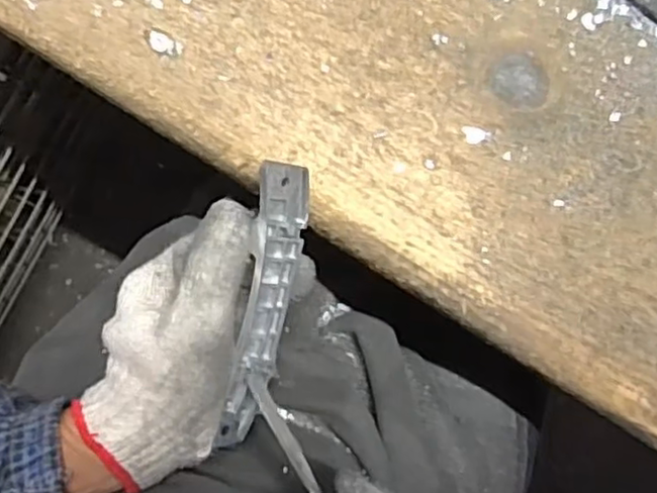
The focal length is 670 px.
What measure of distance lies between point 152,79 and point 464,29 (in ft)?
0.549

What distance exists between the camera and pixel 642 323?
1.242ft

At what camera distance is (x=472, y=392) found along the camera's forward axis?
1.622 ft

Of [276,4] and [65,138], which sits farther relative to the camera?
[65,138]

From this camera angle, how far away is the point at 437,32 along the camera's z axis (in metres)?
0.359

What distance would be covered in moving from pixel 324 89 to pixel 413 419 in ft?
0.751

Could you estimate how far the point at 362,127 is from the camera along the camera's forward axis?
13.99 inches

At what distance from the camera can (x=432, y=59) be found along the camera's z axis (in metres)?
0.359

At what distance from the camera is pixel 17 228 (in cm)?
79.7

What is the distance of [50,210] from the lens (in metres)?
0.869

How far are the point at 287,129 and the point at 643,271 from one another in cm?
21.4

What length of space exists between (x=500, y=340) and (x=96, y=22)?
0.890ft

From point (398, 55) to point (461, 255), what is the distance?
11.3 centimetres

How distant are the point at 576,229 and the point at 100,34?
27.2 centimetres

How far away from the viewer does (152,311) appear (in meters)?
0.342

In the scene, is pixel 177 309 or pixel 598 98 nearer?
pixel 177 309

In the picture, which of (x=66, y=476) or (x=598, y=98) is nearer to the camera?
(x=66, y=476)

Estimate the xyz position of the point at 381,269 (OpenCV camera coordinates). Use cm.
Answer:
(2.9, 1.2, 36.7)

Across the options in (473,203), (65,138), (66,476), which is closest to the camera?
(66,476)

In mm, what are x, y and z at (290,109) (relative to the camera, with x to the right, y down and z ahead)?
(-20, -71, 349)

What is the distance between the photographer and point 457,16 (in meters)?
0.360

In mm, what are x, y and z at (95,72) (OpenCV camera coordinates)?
(-117, -88, 336)

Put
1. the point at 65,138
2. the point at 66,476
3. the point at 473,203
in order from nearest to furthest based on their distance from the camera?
the point at 66,476 → the point at 473,203 → the point at 65,138
